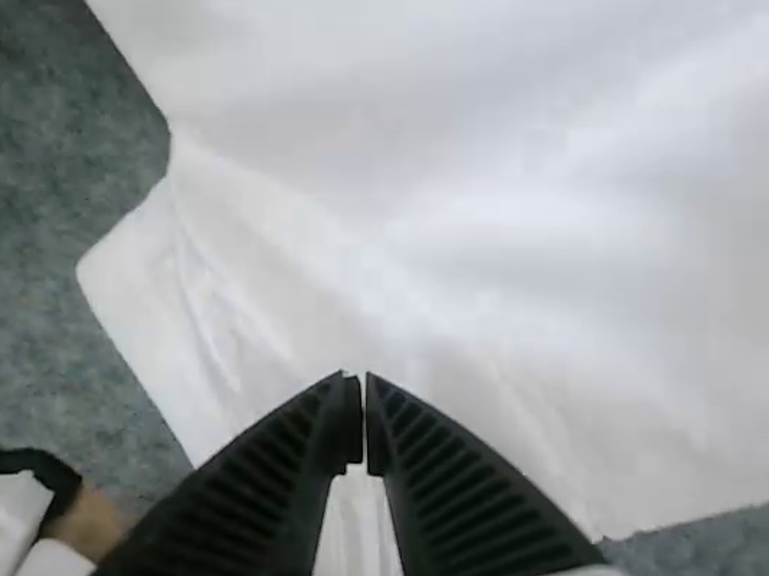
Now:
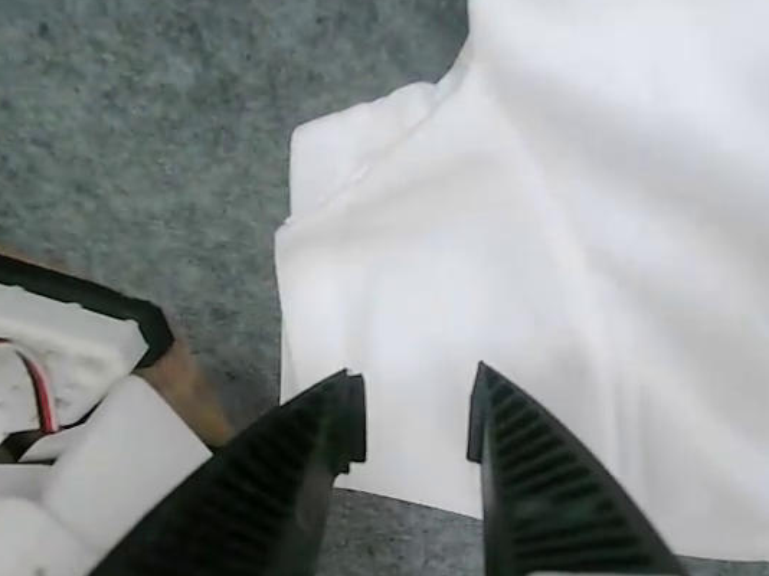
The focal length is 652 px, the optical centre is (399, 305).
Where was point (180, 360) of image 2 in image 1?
[92, 498]
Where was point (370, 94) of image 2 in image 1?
[155, 167]
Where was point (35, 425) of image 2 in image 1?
out of view
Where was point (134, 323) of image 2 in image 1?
[29, 472]
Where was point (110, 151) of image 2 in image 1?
out of view
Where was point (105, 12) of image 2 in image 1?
out of view
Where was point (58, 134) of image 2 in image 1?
out of view
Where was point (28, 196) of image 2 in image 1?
out of view
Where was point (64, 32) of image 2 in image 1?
out of view
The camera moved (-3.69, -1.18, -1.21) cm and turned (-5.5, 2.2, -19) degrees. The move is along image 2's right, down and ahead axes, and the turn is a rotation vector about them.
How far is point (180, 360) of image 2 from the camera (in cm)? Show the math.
In image 1: (92, 498)
Lens distortion: small
With the camera's turn undone = (92, 498) rotated by (5.5, -2.2, 19) degrees = (30, 322)
Shift in x = 30 - 180 = -150 px
Pixels from centre = 30 - 399 = -369 px
Depth = (focal length * move right - pixels from centre * move ahead) / shift = (652 * (-3.69) - (-369) * (-1.21)) / (-150) = (-2405.88 - 446.49) / (-150) = -2852.37 / (-150) = 19.0 cm
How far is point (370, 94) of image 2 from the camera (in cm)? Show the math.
In image 1: (155, 167)
Lens distortion: small
With the camera's turn undone = (155, 167) rotated by (5.5, -2.2, 19) degrees = (190, 18)
Shift in x = 190 - 370 = -180 px
Pixels from centre = 190 - 399 = -209 px
Depth = (focal length * move right - pixels from centre * move ahead) / shift = (652 * (-3.69) - (-209) * (-1.21)) / (-180) = (-2405.88 - 252.89) / (-180) = -2658.77 / (-180) = 14.8 cm
